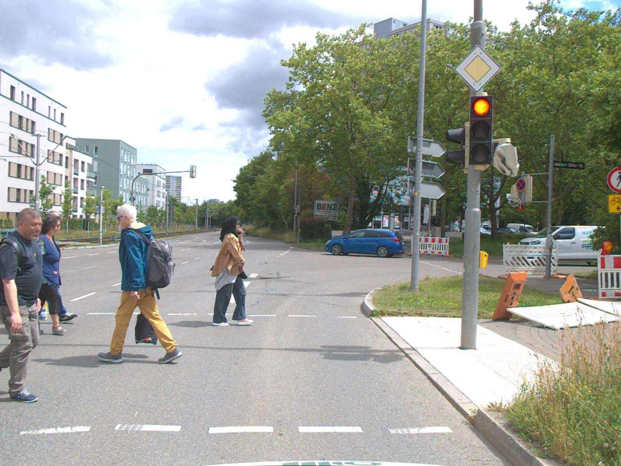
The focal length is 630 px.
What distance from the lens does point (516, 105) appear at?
34.8 m

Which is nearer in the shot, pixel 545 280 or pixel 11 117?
pixel 545 280

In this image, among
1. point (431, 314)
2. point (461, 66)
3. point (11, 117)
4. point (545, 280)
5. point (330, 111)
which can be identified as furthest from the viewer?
point (11, 117)

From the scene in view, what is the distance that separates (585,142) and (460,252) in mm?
20213

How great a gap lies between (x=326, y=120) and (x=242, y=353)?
131ft

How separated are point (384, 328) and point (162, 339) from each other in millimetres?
3761

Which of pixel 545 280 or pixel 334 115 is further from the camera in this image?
pixel 334 115

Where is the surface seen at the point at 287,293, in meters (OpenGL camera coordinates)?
(-0.53, -1.32, -14.48)

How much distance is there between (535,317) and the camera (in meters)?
10.4

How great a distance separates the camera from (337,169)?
4698cm

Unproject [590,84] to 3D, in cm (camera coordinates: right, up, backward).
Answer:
(888, 449, -1999)

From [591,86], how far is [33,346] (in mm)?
18970

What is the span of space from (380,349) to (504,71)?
3.62 meters

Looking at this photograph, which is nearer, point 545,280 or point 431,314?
point 431,314

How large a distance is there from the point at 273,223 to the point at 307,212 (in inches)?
913

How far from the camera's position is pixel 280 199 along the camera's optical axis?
64709mm

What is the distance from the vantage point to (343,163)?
176 feet

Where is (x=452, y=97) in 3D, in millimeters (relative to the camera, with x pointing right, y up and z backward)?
(8547, 7729, -37732)

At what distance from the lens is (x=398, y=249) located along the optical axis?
1327 inches

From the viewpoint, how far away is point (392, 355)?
7.70 m

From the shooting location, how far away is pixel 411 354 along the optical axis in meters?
7.73

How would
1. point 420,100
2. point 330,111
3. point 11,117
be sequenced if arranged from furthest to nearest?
point 11,117 > point 330,111 > point 420,100

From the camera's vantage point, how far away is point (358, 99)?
42.1m
